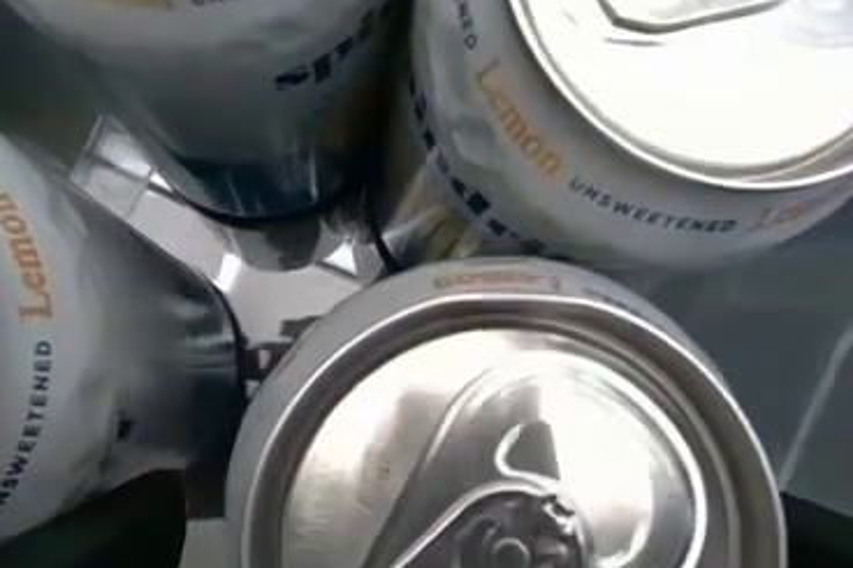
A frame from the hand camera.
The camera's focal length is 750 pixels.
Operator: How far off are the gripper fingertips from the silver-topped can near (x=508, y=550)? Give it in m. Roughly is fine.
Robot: around 0.04 m
